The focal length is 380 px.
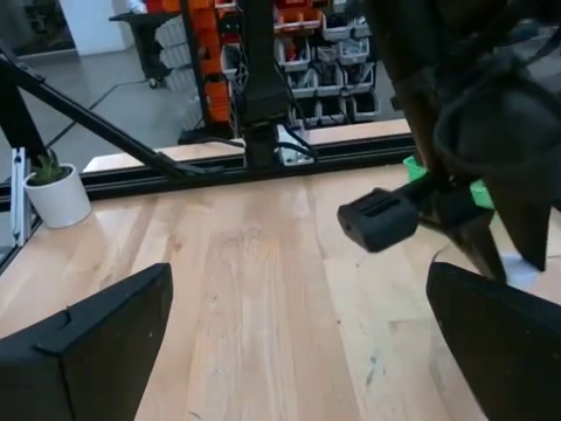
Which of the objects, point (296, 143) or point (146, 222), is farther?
point (296, 143)

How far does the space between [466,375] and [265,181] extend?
53.8 cm

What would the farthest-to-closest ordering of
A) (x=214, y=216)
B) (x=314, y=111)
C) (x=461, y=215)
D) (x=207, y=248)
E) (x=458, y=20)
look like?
(x=314, y=111), (x=214, y=216), (x=207, y=248), (x=461, y=215), (x=458, y=20)

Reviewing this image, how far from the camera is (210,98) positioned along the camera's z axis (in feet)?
8.546

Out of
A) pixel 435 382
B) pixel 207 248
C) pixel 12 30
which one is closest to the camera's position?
pixel 435 382

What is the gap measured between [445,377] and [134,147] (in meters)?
0.506

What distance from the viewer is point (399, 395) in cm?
30.6

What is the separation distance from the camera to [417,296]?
0.390 meters

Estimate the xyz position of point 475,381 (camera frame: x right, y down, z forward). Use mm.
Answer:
(45, 40, 89)

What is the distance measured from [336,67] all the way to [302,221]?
70.49 inches

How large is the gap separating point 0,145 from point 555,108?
12.385ft

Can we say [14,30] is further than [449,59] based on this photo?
Yes

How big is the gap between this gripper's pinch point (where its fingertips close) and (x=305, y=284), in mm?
315

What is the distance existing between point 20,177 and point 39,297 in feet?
0.709

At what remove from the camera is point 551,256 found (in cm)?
41.7

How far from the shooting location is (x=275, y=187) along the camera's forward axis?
1.973 feet

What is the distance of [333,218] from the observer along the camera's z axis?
51.7 centimetres

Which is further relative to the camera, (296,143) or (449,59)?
(296,143)

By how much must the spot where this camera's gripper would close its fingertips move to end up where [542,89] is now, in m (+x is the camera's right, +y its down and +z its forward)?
(0.117, -0.075, 0.072)

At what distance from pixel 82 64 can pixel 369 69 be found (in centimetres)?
461.9

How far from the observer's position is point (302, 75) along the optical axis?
2110 mm

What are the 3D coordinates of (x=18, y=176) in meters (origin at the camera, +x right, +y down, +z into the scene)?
(-0.395, -0.052, 0.548)

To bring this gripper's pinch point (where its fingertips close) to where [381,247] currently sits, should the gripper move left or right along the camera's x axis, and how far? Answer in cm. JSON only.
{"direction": "right", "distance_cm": 5.1}

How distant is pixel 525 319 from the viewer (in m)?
0.074

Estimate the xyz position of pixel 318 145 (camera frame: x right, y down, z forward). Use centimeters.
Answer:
(6.5, -11.3, 66.6)

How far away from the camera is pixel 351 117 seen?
7.254 feet

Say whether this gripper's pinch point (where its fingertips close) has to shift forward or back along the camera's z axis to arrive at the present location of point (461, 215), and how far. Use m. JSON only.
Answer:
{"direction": "forward", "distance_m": 0.120}
